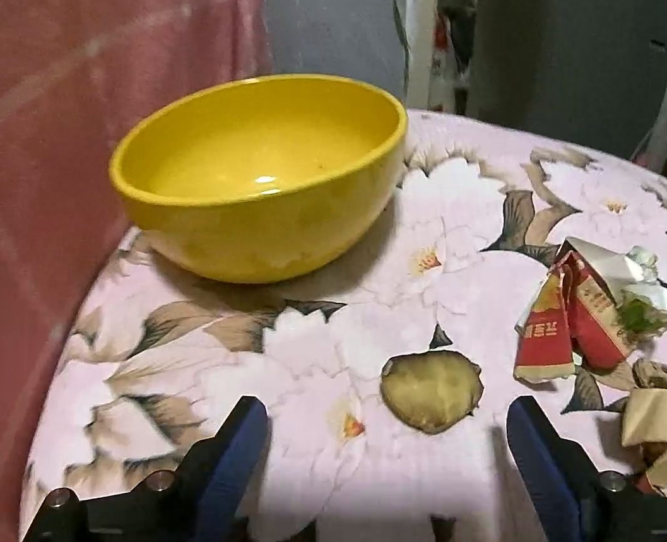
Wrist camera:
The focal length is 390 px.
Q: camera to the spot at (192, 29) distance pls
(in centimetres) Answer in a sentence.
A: The camera sees the spot at (192, 29) at a depth of 24.3 cm.
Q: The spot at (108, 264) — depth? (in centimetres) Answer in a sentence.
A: Seen from the camera, the spot at (108, 264) lies at a depth of 18.3 cm.
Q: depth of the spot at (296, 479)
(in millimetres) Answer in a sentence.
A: Along the camera's viewing axis, the spot at (296, 479) is 109 mm out.
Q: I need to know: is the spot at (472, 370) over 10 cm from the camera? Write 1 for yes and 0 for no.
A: 1
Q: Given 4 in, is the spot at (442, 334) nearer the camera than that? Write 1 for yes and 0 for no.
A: 0
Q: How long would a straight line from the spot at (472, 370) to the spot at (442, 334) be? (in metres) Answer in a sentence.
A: Going straight from the spot at (472, 370) to the spot at (442, 334) covers 0.023 m.
